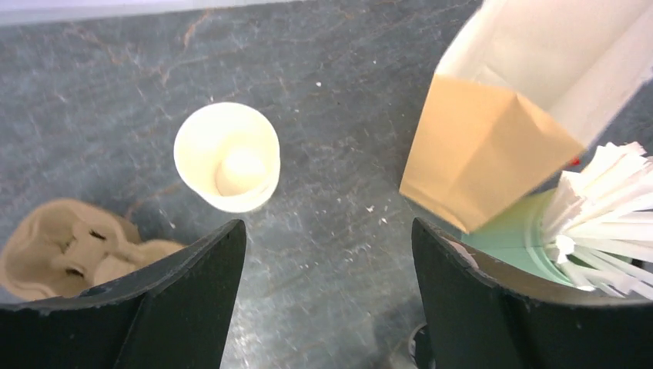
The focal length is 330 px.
[INFO] the brown paper bag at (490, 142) sideways correction: Right: 13.6 cm
[INFO] required lateral move for the cup at (227, 159): Left
[INFO] forward reach from the fingertips to the brown paper bag: 12.3 cm
[INFO] the cup at (227, 159) offset from the gripper tips along pointing direction: 14.5 cm
